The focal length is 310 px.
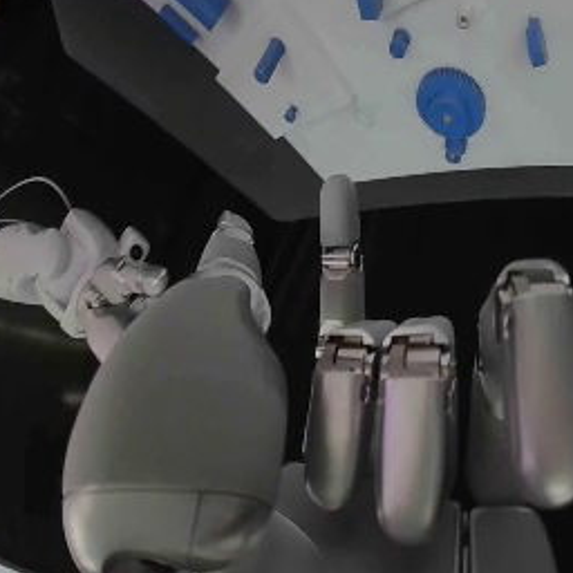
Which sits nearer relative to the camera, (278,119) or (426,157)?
(426,157)

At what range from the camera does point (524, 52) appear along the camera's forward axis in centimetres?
14.5

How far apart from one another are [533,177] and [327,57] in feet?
0.71

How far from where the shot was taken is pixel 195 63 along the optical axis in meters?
0.35

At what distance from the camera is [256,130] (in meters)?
0.42

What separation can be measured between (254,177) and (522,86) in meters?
0.45

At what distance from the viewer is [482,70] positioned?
0.582ft

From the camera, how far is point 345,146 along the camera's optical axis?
13.66 inches

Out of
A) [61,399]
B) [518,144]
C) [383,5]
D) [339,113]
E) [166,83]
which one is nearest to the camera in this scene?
[383,5]

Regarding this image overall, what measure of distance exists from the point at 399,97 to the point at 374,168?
0.348 ft

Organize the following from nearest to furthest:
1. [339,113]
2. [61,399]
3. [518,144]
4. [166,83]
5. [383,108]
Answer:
[518,144], [383,108], [339,113], [166,83], [61,399]

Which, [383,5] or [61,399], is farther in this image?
[61,399]

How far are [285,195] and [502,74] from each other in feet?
1.33

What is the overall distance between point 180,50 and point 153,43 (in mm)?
50

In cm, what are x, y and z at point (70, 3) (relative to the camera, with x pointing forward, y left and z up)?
(31.9, 33.6, 35.0)

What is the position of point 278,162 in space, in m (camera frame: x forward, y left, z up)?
(0.457, 0.013, 0.156)

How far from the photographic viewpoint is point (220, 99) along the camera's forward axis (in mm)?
392

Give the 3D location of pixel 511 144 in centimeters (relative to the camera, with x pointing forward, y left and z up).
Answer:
(21.0, -19.7, 10.2)

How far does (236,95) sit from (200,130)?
184 mm

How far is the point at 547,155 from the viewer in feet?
0.63

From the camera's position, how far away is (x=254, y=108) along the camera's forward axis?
345mm

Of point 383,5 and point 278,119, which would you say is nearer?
point 383,5

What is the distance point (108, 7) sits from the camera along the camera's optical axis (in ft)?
1.01
